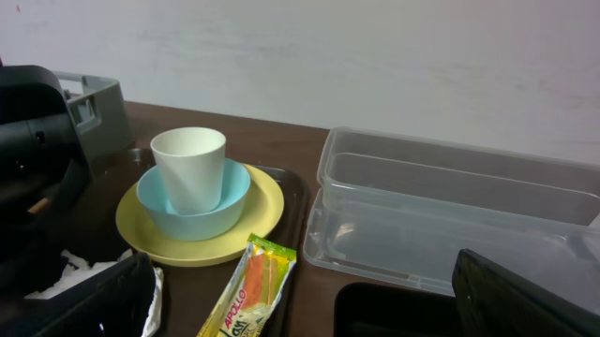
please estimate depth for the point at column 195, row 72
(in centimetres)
I'd say 60.1 cm.
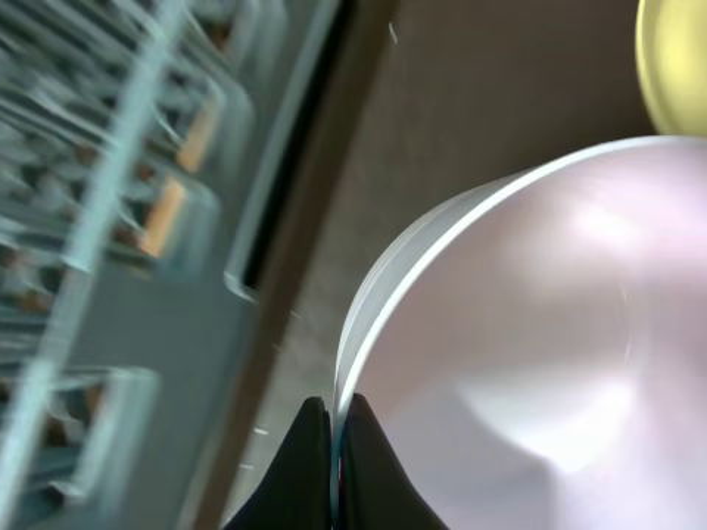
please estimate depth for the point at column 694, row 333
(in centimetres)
I'd say 13.2 cm.
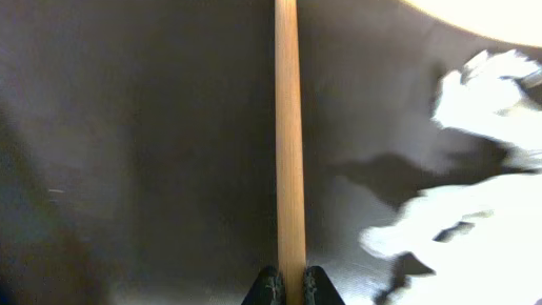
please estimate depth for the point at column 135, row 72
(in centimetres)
I'd say 10.8 cm.
